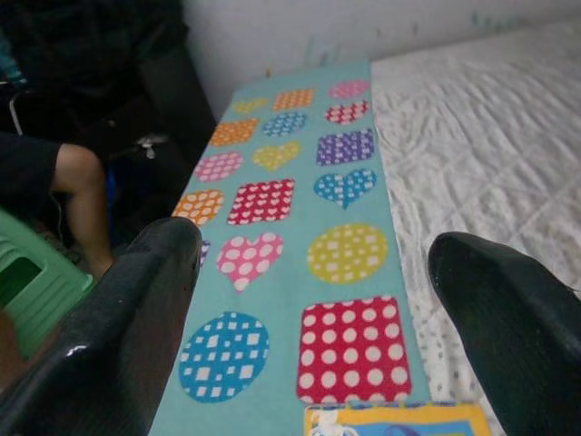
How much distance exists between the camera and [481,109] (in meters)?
0.859

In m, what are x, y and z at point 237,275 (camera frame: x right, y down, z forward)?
(-0.096, 0.100, 0.642)

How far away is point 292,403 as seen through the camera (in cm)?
44.4

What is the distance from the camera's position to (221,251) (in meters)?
0.701

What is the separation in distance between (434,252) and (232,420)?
432mm

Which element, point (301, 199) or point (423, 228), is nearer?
point (423, 228)

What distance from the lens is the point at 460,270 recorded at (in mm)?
90

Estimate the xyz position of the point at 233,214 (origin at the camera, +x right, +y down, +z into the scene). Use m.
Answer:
(-0.124, -0.007, 0.780)

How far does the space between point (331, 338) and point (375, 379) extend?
0.080 m

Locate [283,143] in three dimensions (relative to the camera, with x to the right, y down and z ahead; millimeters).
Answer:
(-23, -193, 960)

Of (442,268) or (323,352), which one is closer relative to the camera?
(442,268)

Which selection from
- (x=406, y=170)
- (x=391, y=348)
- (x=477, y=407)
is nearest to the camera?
(x=477, y=407)

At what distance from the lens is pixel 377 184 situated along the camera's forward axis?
0.737 m

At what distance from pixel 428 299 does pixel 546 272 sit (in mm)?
469

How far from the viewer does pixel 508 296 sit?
0.232 feet

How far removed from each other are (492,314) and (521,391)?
0.014m

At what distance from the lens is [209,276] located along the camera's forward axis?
0.657 m

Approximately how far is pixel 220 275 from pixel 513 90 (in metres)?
0.819

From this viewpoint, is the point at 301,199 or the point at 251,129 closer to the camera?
the point at 301,199

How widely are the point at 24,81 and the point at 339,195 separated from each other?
1.039 meters

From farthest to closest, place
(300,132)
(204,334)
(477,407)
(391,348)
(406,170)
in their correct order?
(300,132) → (406,170) → (204,334) → (391,348) → (477,407)

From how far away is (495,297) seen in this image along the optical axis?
0.075 meters

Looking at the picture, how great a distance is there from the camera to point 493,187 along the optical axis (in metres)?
0.646
